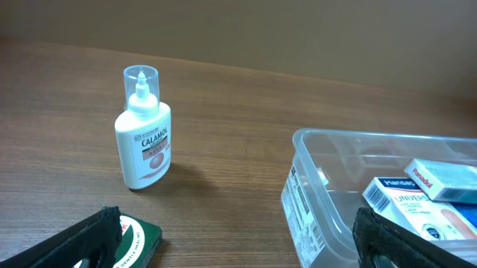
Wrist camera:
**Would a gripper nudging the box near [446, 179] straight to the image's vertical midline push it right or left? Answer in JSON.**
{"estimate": "left"}

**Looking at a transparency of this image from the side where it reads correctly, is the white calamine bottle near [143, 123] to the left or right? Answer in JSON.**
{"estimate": "left"}

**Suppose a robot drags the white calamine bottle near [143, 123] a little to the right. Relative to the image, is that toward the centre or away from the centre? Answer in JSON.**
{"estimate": "toward the centre"}

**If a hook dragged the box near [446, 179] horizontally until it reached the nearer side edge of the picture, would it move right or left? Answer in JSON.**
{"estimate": "right"}

